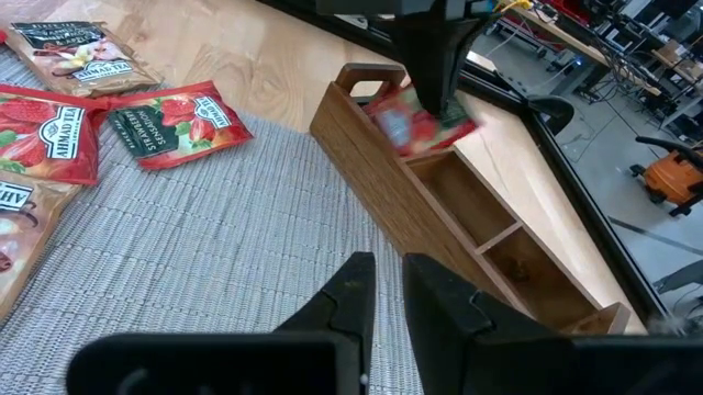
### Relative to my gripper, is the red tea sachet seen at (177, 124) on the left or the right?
left

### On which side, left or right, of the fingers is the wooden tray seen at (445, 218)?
right

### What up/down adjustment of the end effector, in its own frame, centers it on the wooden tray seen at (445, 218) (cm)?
3.3 down

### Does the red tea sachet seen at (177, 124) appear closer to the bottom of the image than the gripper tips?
no

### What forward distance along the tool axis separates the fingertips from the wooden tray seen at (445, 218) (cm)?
10.6

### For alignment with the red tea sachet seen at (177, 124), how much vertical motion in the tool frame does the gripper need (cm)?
2.1 up

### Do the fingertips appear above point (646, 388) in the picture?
yes

